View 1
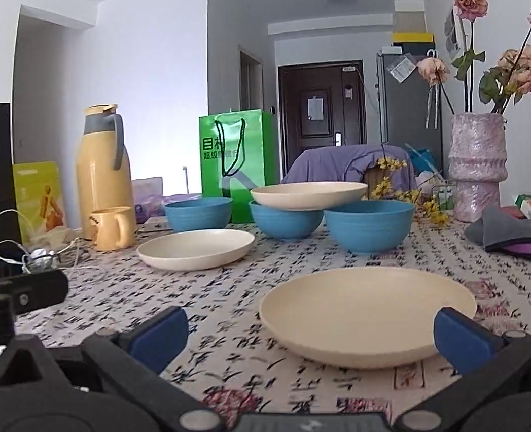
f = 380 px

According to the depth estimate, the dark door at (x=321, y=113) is 499.8 cm from the camera.
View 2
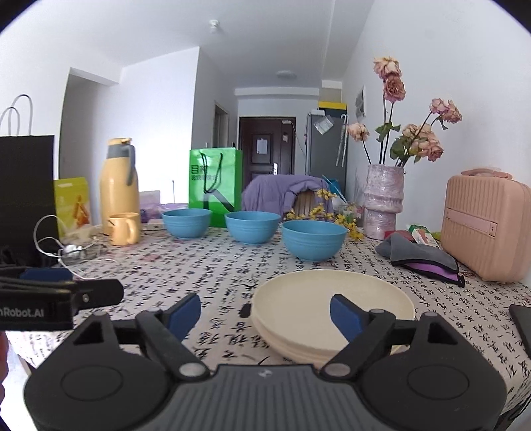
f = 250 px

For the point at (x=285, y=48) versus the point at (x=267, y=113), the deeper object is the point at (x=267, y=113).
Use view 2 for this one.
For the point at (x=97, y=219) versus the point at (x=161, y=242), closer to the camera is the point at (x=161, y=242).
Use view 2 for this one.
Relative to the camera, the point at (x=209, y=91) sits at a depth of 309.3 cm.
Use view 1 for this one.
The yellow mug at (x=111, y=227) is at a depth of 69.8 cm.
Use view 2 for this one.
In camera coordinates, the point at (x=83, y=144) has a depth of 295.6 cm.
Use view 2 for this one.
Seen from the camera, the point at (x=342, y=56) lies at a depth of 240.5 cm.
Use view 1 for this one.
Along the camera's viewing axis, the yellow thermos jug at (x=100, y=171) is 79.3 cm out.
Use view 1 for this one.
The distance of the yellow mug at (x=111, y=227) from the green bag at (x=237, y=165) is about 33.8 cm.
